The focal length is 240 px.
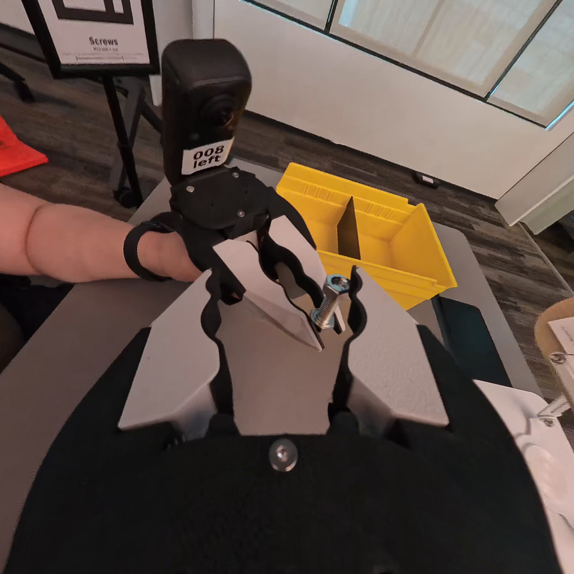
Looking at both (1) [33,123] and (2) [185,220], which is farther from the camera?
(1) [33,123]

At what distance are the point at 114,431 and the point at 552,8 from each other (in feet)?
10.989

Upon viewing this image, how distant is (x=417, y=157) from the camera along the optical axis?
2.581 metres

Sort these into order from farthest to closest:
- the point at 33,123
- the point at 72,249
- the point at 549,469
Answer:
the point at 33,123, the point at 549,469, the point at 72,249

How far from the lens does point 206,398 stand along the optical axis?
0.068m

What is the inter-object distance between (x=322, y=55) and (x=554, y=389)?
9.603 ft

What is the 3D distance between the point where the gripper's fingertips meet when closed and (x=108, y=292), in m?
0.292

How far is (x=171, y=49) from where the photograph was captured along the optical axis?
11.3 cm

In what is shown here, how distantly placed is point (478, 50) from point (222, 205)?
10.043 feet

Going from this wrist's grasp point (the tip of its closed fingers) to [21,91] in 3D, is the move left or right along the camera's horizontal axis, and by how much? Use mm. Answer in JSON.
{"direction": "left", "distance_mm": 1725}

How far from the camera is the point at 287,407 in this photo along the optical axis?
0.986ft

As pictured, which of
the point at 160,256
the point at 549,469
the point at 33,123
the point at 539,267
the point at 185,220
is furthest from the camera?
the point at 539,267

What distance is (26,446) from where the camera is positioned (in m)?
0.222

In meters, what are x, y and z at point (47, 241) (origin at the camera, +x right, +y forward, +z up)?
(-0.282, 0.284, 0.053)

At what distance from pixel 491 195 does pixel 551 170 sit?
0.492 m

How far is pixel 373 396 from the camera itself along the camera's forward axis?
2.57 inches

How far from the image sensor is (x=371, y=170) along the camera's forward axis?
8.202ft

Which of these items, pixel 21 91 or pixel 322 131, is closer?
pixel 21 91

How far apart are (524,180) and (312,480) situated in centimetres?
379.3

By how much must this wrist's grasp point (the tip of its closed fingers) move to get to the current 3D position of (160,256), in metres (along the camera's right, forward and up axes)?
(-0.130, 0.098, 0.019)

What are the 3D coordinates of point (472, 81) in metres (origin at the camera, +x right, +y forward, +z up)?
(1.635, 2.123, 1.812)

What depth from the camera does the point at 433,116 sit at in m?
2.287

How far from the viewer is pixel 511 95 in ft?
7.113

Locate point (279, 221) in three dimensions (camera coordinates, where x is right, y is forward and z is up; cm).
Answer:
(-0.6, 19.2, 5.3)

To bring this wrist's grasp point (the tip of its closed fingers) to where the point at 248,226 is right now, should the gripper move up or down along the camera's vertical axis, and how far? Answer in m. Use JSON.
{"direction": "up", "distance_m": 0.035}

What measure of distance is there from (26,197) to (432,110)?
300.3 centimetres

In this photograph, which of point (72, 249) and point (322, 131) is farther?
point (322, 131)
